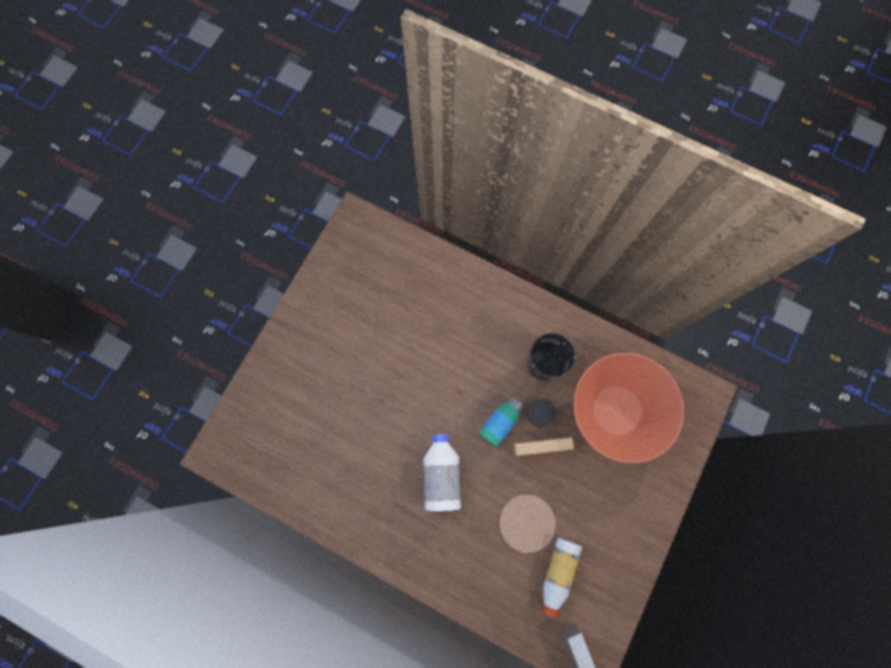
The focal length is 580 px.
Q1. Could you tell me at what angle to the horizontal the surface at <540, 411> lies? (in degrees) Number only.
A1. 0

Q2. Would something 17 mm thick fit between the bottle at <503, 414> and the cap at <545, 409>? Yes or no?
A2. no

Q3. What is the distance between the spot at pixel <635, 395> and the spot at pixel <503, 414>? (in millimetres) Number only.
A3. 266

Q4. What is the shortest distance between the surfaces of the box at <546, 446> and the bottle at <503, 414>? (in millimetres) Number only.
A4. 21

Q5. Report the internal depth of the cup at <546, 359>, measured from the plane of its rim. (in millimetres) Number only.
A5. 104

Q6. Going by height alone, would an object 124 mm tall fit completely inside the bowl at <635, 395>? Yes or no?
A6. no

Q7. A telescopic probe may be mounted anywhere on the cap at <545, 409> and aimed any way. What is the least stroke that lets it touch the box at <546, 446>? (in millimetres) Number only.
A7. 27

